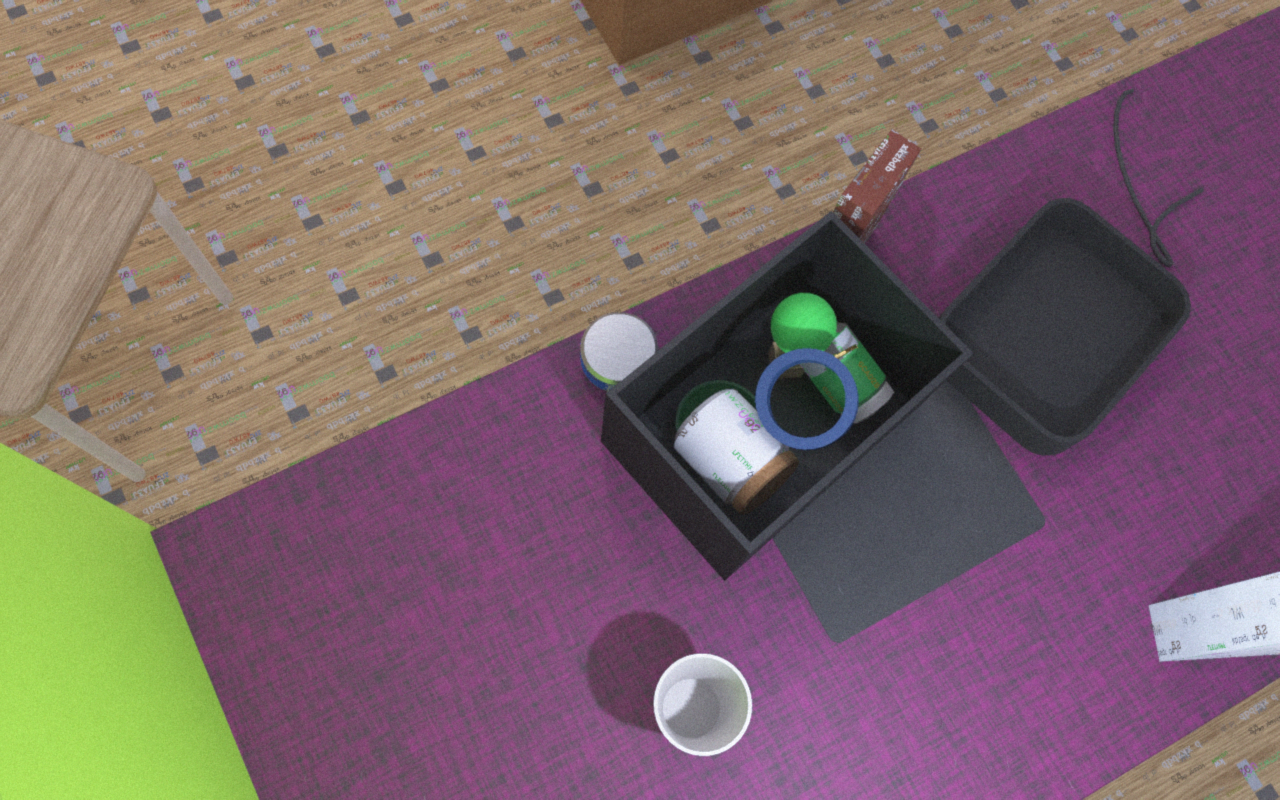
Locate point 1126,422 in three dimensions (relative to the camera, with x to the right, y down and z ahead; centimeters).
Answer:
(54.9, 2.5, 125.1)

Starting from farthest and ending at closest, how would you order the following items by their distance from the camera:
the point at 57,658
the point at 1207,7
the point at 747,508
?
1. the point at 1207,7
2. the point at 747,508
3. the point at 57,658

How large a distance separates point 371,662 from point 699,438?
0.401 meters

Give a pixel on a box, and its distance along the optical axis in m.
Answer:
[876, 185], 1.110 m

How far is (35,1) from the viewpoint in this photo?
2366 mm

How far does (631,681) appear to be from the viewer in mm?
1131

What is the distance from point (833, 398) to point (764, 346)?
113 millimetres

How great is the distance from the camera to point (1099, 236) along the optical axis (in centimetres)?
128.2

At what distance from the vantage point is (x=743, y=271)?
4.194 ft

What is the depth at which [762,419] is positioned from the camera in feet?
3.553

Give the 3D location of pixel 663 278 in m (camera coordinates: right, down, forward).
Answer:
(0.048, -0.248, 2.262)

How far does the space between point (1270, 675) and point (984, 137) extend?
1510 mm

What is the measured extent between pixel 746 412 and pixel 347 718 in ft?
1.642

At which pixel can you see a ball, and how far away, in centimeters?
(803, 323), 110.5 centimeters

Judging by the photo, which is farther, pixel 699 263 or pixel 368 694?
pixel 699 263

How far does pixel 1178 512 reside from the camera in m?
1.223

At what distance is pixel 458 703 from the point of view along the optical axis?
1.114 meters

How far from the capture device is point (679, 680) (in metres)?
1.124
